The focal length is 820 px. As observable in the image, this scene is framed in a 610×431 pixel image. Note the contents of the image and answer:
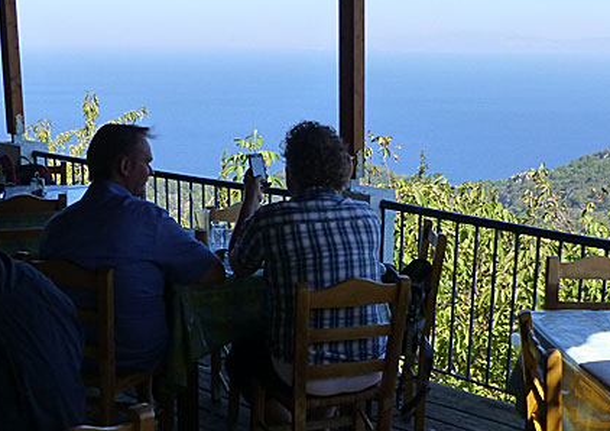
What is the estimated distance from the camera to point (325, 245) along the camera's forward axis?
9.66ft

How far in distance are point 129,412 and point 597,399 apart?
1284mm

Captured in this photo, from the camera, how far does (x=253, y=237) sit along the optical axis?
9.82ft

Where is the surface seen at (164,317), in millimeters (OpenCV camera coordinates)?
(-535, 389, 3125)

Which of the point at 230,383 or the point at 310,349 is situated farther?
the point at 230,383

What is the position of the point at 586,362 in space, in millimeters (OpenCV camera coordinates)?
(808, 422, 2324)

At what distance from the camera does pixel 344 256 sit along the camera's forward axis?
9.76 ft

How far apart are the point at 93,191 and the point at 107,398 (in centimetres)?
74

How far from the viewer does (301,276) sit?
9.69 feet

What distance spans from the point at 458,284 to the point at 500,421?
5.49 m

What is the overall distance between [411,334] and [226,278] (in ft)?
2.89

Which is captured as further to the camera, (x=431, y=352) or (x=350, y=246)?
(x=431, y=352)

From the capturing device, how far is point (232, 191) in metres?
5.92

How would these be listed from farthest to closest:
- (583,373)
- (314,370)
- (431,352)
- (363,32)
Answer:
(363,32) → (431,352) → (314,370) → (583,373)

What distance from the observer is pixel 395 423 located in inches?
154

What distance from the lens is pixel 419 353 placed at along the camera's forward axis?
3.65 m

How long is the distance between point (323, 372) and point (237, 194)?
10.6ft

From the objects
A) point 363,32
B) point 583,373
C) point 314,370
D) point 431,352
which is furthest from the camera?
point 363,32

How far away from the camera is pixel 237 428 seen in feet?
12.4

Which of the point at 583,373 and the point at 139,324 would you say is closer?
the point at 583,373

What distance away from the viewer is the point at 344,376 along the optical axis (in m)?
2.90

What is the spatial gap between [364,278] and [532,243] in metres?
7.34

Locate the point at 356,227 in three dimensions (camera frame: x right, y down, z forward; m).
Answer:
(0.19, 0.05, 2.99)
